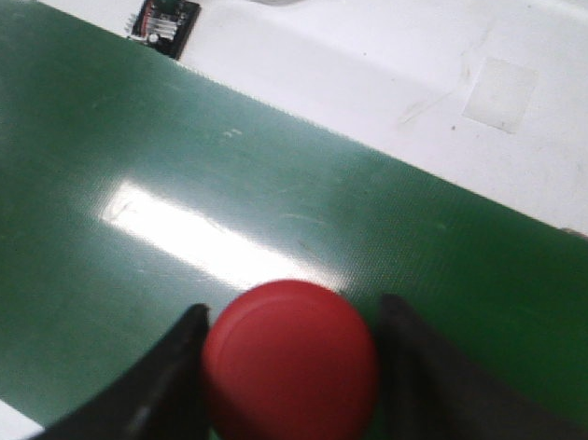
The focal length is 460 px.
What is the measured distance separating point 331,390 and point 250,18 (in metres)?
0.25

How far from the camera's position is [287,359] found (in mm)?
98

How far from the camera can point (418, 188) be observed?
180 mm

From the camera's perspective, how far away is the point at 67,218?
18.8 cm

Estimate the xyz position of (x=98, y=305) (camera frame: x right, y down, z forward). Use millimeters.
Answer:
(-76, 33, 179)

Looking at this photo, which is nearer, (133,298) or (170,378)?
(170,378)

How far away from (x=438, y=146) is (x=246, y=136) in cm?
11.9

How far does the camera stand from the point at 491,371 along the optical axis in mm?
165

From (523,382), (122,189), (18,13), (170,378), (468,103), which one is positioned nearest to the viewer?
(170,378)

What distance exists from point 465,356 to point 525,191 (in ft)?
0.62

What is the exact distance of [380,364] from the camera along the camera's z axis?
11.5 cm

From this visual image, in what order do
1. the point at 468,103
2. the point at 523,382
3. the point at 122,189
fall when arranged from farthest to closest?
the point at 468,103 → the point at 122,189 → the point at 523,382

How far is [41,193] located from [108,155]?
31 millimetres

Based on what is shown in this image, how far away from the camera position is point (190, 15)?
11.04 inches

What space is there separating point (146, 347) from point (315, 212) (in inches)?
3.23

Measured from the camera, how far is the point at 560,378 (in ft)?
0.53

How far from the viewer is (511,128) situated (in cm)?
25.5

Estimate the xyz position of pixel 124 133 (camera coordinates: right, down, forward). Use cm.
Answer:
(-7.2, -3.6, 19.4)

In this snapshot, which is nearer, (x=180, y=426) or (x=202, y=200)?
(x=180, y=426)

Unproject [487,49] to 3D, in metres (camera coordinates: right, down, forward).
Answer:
(0.112, -0.099, 0.268)

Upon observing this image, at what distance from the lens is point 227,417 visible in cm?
9.6

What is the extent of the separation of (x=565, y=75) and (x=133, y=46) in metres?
0.23
